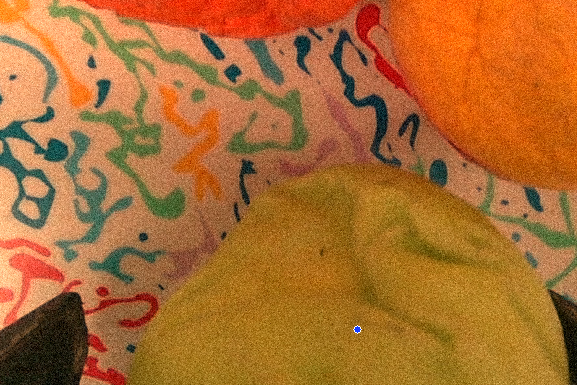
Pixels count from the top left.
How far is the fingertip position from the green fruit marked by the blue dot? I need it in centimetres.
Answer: roughly 3.5 cm
